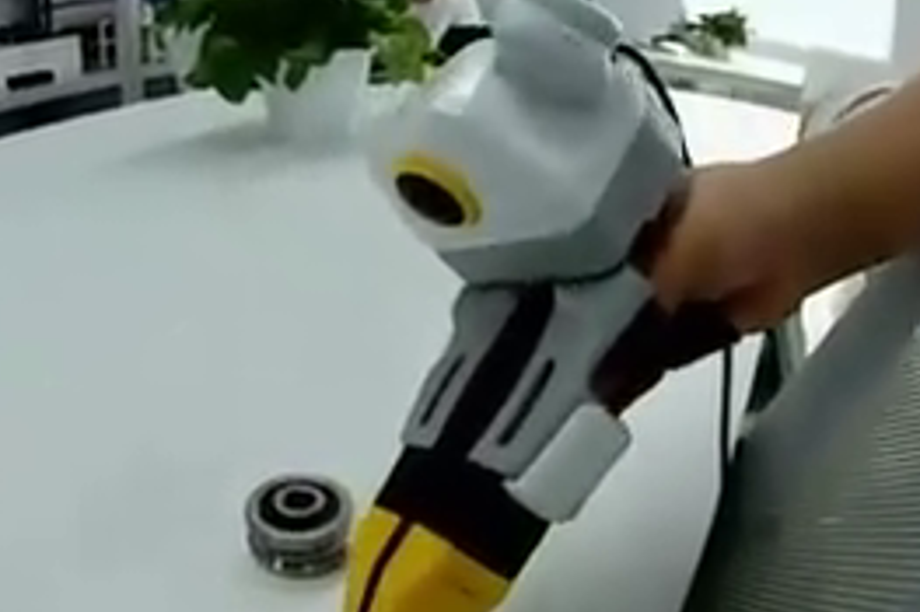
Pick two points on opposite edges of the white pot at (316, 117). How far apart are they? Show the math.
Real size ≈ 12.9 cm
Edge pixels: (267, 97), (365, 97)
Size in pixels = 365 − 267 = 98 px
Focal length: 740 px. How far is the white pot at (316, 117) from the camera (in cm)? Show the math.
Depth = focal length × real size ÷ size in pixels = 740 × 12.9 ÷ 98 = 97.4 cm
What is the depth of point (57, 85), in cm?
218.0
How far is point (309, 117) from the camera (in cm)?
92.1
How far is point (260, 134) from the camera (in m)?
1.024
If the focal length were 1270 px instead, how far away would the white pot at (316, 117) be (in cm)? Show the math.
Depth = focal length × real size ÷ size in pixels = 1270 × 12.9 ÷ 98 = 167.2 cm
